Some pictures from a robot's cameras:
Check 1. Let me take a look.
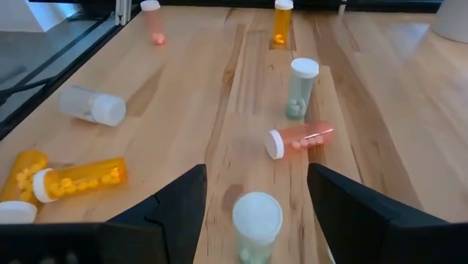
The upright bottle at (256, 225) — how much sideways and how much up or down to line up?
0.002 metres left, then 0.030 metres down.

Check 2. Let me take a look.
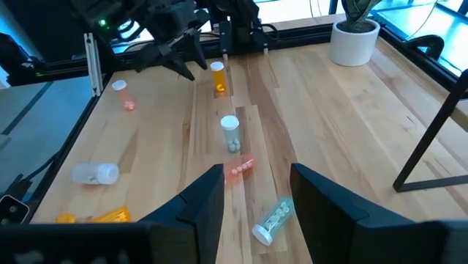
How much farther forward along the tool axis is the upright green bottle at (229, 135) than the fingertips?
0.247 metres.

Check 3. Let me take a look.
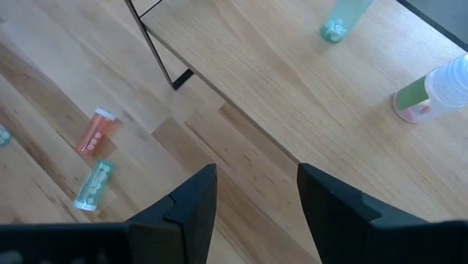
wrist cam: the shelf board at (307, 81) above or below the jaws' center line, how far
0.025 metres up.

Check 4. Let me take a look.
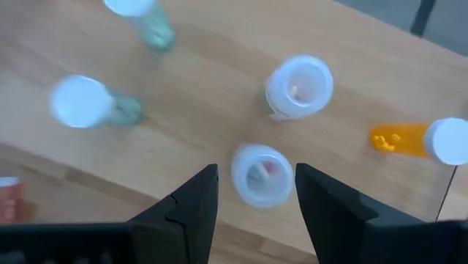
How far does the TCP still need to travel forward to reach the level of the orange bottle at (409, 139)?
0.044 metres.

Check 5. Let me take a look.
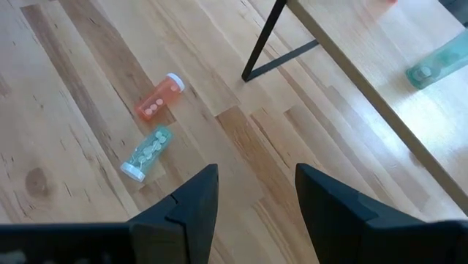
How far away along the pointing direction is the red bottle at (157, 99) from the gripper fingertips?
0.197 metres.

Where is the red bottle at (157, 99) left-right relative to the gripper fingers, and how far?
0.113 metres left.

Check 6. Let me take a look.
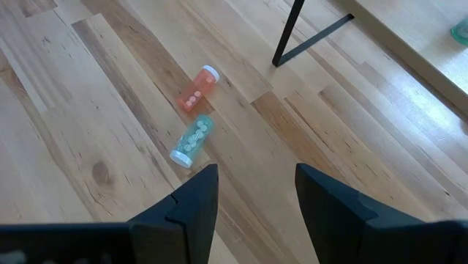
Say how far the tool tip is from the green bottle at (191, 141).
0.181 metres.

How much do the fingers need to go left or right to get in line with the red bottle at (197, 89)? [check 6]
0.066 metres left.

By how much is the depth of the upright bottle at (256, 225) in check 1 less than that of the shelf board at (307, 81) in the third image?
0.093 metres.

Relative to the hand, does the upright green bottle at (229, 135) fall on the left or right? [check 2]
Left.

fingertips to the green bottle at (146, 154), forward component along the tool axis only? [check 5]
0.137 metres.

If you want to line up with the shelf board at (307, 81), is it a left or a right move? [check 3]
Right.

